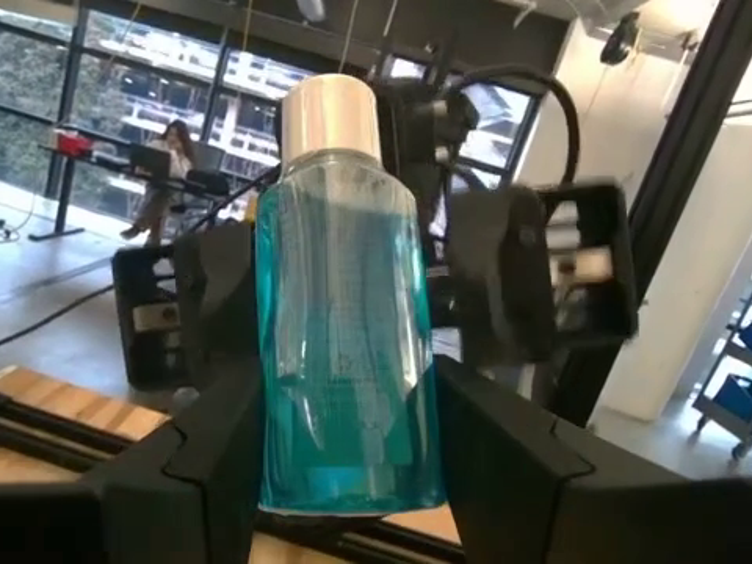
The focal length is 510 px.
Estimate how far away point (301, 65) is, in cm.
450.8
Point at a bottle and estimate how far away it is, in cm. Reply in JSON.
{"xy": [351, 459], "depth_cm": 8.6}
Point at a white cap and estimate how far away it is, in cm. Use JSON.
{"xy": [329, 104], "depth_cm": 11.1}
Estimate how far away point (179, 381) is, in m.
0.201
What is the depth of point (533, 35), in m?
4.537
